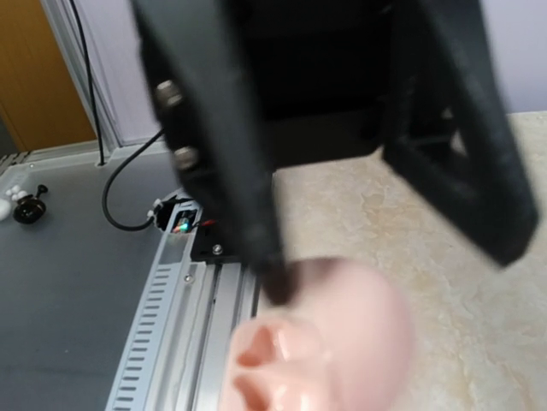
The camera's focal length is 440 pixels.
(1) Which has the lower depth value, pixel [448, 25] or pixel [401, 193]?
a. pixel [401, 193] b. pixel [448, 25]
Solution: b
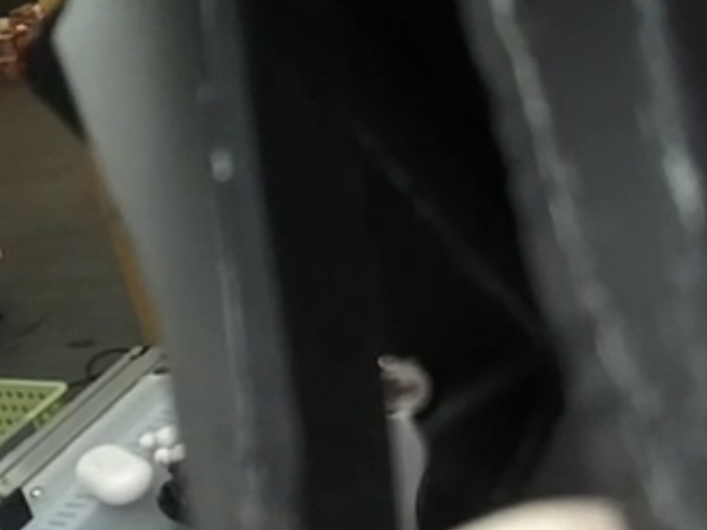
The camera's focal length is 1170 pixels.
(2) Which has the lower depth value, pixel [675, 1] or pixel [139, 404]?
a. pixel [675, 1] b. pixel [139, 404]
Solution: a
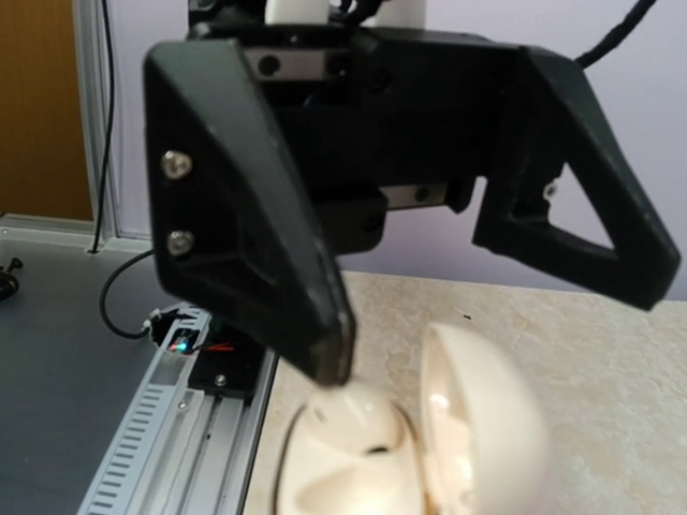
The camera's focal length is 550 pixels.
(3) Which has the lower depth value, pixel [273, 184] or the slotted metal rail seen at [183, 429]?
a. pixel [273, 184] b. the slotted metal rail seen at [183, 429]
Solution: a
